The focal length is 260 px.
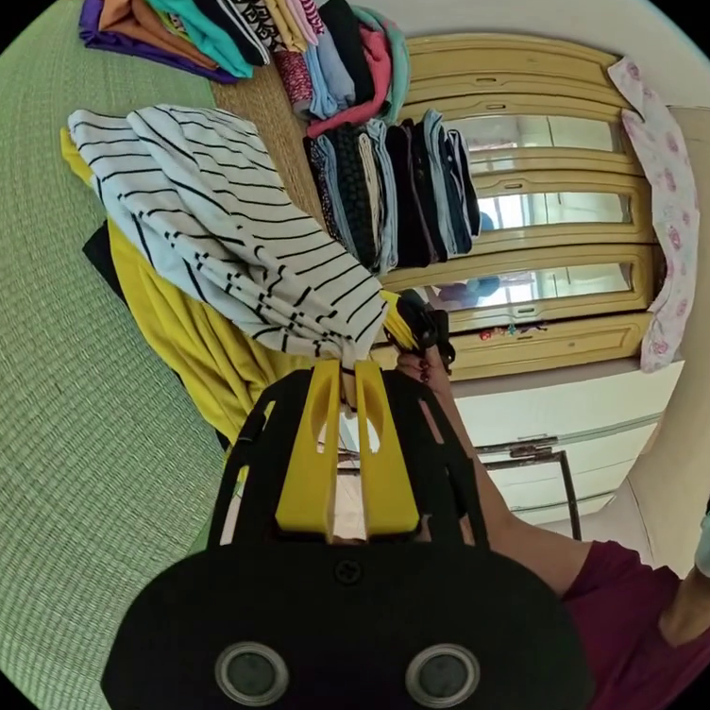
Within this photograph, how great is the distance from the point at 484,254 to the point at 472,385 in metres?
1.127

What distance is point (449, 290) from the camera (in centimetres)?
192.3

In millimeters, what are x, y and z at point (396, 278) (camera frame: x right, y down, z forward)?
(307, -568, 1920)

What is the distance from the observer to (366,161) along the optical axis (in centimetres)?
90.2

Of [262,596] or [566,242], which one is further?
[566,242]

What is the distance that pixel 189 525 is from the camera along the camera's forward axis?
325mm

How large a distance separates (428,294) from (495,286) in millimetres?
518

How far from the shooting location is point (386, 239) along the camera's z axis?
3.448ft

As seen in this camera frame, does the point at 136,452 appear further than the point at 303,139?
No

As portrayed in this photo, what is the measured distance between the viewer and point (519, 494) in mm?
2620

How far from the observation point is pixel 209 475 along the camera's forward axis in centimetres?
38.9

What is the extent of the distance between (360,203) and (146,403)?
3.249 ft

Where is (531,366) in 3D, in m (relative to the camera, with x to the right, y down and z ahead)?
(1.500, 0.080, 1.967)

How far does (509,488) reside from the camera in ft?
8.573

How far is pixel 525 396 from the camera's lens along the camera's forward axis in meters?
2.033

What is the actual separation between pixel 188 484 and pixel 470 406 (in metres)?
2.314

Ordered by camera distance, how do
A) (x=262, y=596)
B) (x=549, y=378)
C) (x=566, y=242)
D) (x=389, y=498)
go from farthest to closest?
(x=549, y=378), (x=566, y=242), (x=389, y=498), (x=262, y=596)

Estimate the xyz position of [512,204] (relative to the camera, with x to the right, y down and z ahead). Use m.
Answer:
(1.068, -1.034, 1.461)

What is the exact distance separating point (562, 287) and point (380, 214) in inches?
63.05

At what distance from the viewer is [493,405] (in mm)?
2166

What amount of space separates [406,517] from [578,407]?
2806 millimetres

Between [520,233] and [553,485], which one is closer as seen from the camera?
[520,233]

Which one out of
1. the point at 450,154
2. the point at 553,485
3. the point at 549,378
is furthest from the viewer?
the point at 553,485
